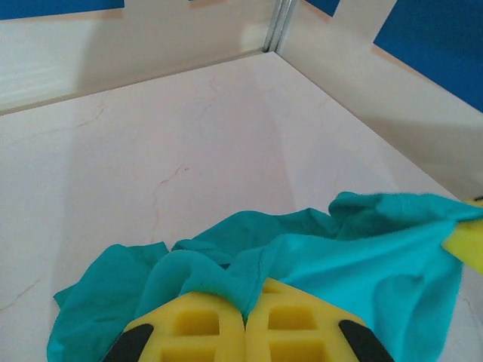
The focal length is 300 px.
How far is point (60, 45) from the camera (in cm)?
44.7
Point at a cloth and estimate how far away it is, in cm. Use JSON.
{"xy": [371, 258], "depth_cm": 15.1}
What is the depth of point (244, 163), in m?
0.494
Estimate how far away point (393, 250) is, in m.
0.163
